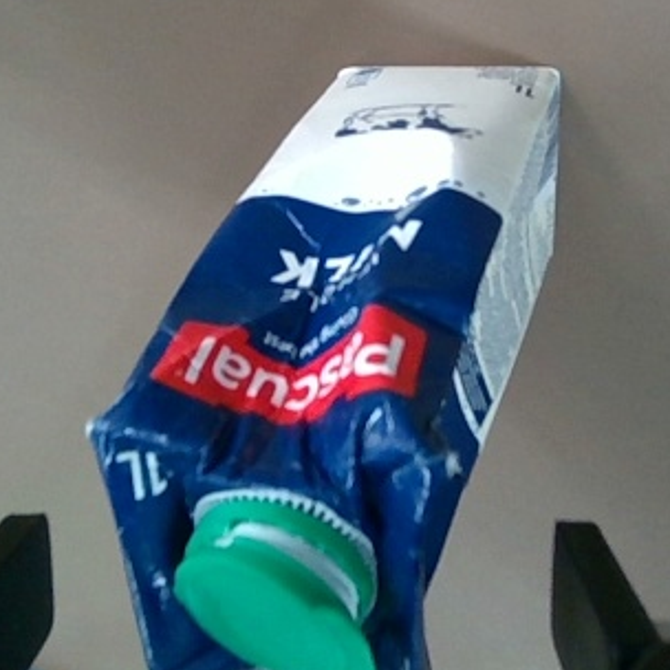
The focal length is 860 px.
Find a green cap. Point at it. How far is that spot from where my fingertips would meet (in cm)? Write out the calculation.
Where the fingertips would meet: at (310, 541), depth ≈ 16.4 cm
Green cap: at (276, 578), depth ≈ 12.0 cm
Forward = object depth - fingertip depth = 12.0 - 16.4 = -4.4 cm
Right of the fingertips ≈ -0.2 cm
Down from the fingertips ≈ -1.0 cm
Straight-line distance = √(forward² + right² + down²) = √((-4.4)² + (-0.2)² + (-1.0)²) = 4.5 cm
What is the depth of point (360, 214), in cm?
18.6
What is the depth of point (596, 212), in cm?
29.6
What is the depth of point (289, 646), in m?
0.128
